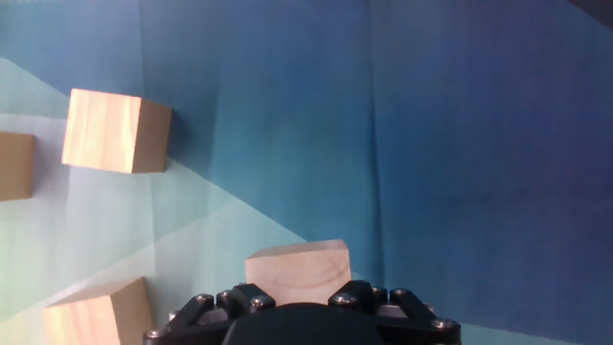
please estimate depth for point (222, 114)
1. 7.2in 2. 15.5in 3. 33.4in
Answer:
2
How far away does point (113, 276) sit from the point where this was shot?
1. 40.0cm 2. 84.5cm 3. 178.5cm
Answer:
1
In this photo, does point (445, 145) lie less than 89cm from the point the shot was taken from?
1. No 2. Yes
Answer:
2
